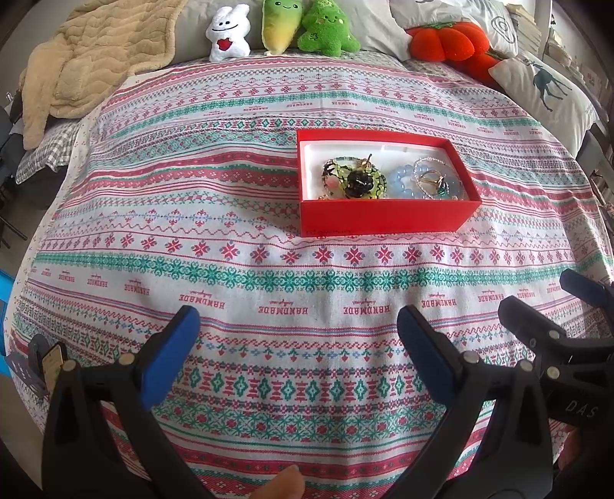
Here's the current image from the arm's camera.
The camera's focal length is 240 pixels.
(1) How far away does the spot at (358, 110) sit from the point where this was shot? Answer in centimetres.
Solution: 31.2cm
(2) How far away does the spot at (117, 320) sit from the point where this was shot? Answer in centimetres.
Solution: 16.9cm
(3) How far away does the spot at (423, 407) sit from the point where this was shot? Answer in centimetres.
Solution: 13.0cm
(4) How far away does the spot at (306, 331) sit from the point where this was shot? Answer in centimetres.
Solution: 17.5cm
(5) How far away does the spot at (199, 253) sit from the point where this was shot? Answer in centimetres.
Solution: 20.4cm
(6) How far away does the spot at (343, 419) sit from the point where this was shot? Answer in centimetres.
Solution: 13.0cm
